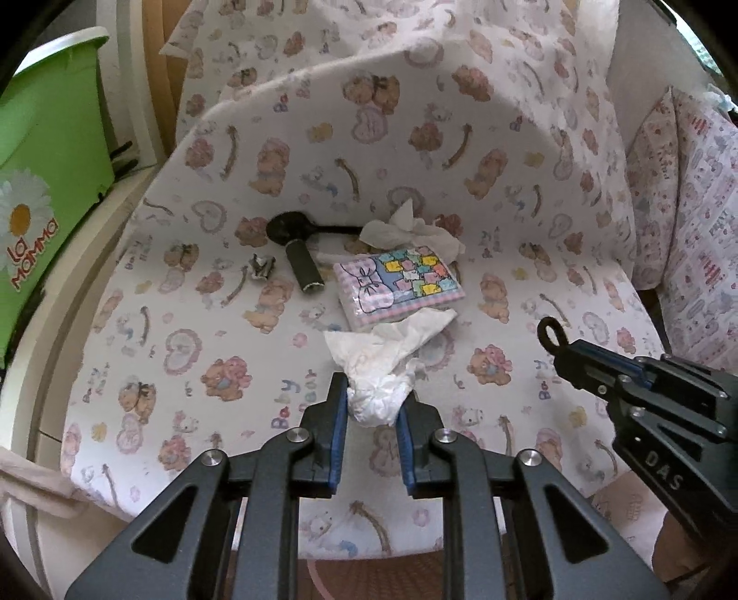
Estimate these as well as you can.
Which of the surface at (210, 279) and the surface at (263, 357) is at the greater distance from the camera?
The surface at (210, 279)
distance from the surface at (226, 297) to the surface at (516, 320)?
8.7 in
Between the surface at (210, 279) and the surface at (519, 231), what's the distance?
11.2 in
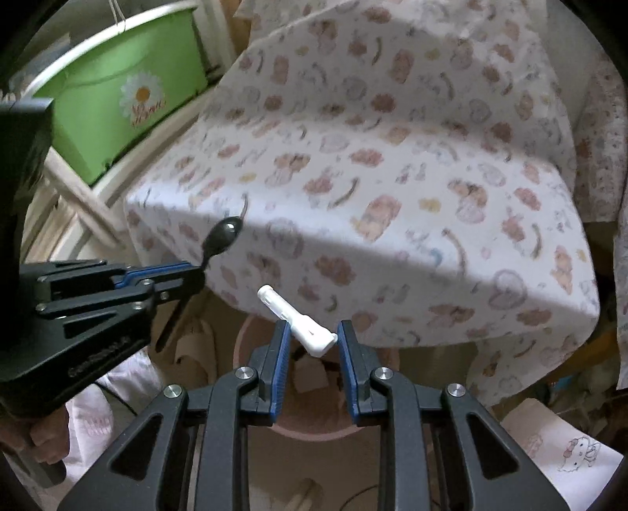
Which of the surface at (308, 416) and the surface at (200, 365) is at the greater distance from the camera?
The surface at (200, 365)
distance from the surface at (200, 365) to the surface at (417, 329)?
19.8 in
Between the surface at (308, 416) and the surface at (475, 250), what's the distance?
14.9 in
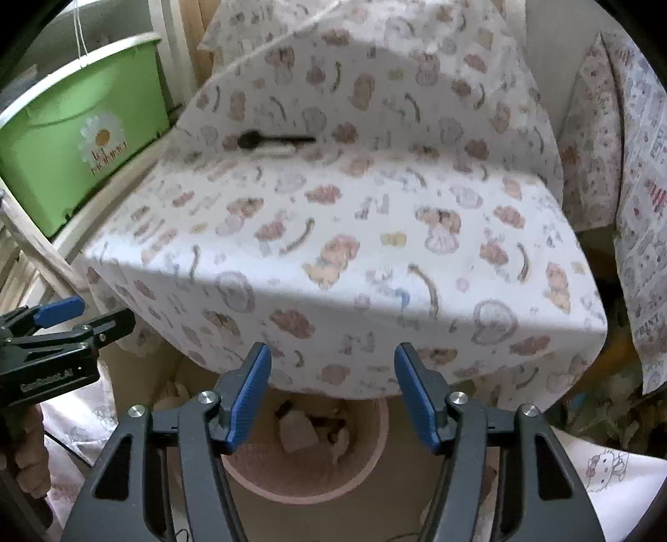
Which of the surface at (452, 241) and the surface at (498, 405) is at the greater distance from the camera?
The surface at (498, 405)
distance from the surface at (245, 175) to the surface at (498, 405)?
15.7 in
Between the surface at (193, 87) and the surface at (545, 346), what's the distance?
29.3 in
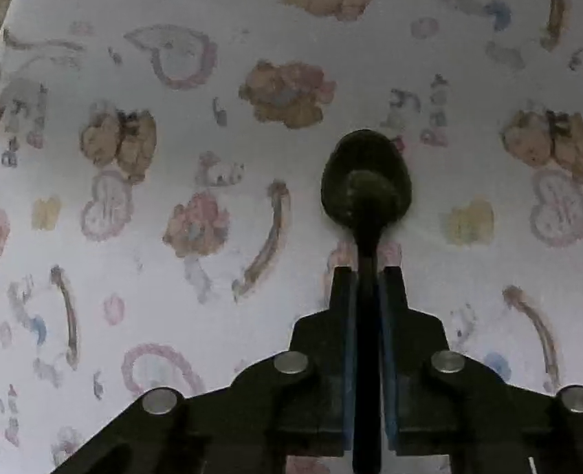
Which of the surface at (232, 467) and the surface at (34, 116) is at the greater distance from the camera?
The surface at (34, 116)
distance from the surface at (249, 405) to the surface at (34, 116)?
6.4 in
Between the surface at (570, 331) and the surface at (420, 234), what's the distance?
2.4 in
